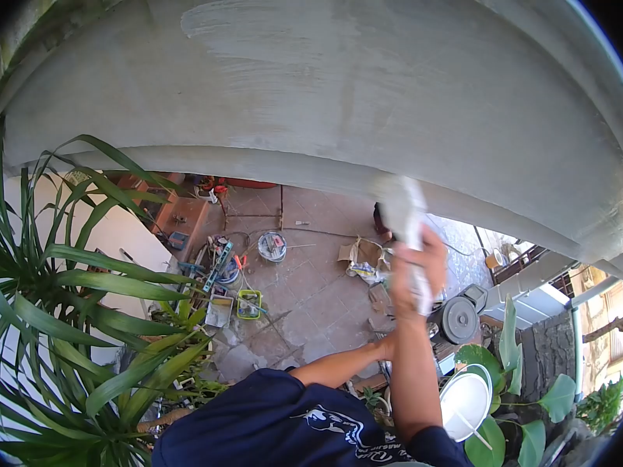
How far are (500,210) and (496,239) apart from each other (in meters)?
4.214

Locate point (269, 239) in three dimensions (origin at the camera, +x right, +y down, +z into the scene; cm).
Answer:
(-42.2, 6.0, 241.3)

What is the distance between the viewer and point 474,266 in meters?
2.859

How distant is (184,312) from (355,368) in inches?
61.50

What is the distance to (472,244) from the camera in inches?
121.37

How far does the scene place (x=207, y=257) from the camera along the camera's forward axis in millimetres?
2463

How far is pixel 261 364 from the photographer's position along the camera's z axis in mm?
2111

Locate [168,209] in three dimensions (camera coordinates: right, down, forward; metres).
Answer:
(-1.758, -0.308, 2.554)

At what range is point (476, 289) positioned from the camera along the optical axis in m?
1.785

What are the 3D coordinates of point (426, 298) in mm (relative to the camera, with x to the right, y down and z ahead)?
(143, 79, 263)

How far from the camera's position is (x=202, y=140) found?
0.914ft

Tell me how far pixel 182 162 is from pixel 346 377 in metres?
0.511

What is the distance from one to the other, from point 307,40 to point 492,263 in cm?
395.2

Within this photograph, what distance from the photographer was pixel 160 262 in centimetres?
201.8

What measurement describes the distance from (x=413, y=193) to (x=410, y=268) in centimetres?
9.3

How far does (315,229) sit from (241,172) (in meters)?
2.601

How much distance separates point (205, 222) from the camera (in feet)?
9.038

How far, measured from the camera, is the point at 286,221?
289.6 centimetres
